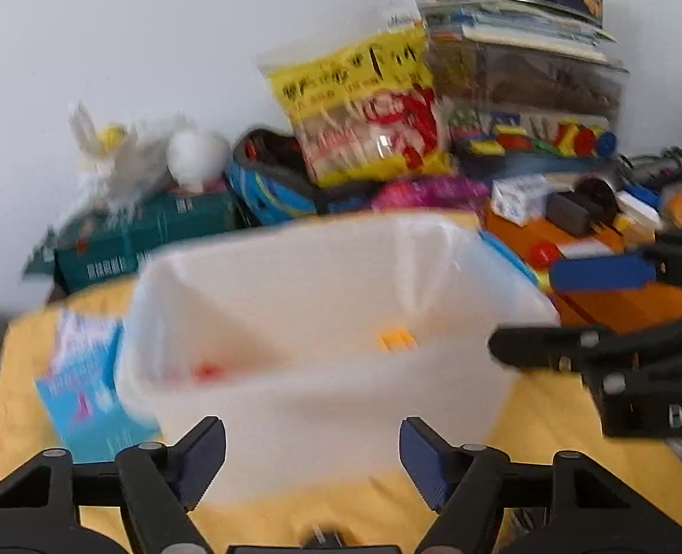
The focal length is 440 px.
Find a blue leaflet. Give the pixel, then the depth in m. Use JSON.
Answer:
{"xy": [90, 398], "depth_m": 0.308}

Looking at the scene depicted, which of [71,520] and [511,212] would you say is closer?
[71,520]

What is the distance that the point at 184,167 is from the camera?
0.602m

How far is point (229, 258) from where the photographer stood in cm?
36.1

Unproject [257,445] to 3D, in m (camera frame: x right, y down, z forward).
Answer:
(-0.051, 0.104, 0.255)

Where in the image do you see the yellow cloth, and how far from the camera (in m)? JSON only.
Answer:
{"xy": [359, 515], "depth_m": 0.281}

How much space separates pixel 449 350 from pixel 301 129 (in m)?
0.503

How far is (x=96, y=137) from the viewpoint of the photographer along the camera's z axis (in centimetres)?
46.9

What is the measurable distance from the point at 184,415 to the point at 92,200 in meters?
0.455

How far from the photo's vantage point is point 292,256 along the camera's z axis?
14.74 inches

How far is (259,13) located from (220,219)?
13.74 inches

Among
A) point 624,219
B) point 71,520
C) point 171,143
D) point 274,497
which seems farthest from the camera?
point 171,143

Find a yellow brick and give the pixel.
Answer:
(397, 339)

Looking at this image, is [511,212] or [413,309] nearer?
[413,309]

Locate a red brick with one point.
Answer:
(207, 371)

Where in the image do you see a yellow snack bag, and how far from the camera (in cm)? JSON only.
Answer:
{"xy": [365, 117], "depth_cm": 59.9}

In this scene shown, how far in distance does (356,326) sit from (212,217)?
0.271 meters

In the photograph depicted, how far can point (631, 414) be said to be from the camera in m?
0.105

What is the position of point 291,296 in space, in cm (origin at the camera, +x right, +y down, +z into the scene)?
(-4.4, 1.7, 39.2)

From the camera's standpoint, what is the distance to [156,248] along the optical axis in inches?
21.99

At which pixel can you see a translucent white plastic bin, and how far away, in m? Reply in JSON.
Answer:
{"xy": [324, 398], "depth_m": 0.243}

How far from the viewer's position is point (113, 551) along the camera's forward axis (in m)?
0.051

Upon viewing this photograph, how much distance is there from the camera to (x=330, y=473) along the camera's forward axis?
0.954 feet
